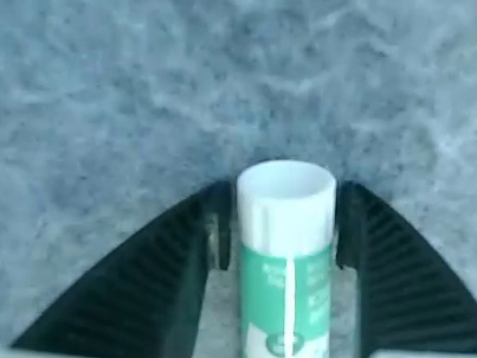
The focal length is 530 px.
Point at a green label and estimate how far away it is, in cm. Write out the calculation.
Position in the image: (284, 292)
Edges: (242, 314), (329, 314)
Span in the image = 329 − 242 = 87 px
True span ≈ 1.9 cm
Distance from the camera = focal length × true span / span in the image = 530 × 1.9 / 87 = 11.6 cm
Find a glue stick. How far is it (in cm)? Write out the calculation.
Position in the image: (287, 197)
Edges: (242, 272), (329, 272)
Span in the image = 329 − 242 = 87 px
True span ≈ 1.8 cm
Distance from the camera = focal length × true span / span in the image = 530 × 1.8 / 87 = 11.0 cm
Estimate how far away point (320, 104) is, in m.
0.11
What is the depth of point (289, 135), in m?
0.12
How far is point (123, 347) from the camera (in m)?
0.08
